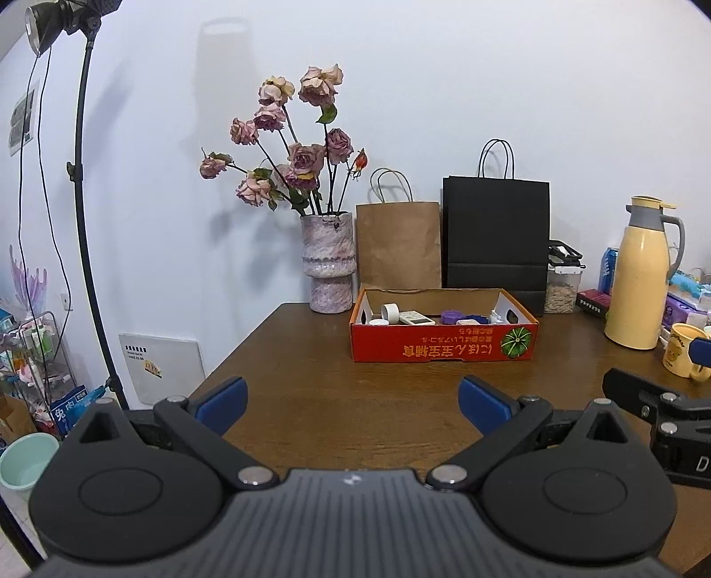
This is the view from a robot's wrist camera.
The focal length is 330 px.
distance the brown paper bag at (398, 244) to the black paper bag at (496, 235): 0.24 m.
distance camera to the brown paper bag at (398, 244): 0.80 m.
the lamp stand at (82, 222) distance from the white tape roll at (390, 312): 0.80 m.
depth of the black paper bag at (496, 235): 0.71 m.
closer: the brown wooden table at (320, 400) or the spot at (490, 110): The brown wooden table at (320, 400).
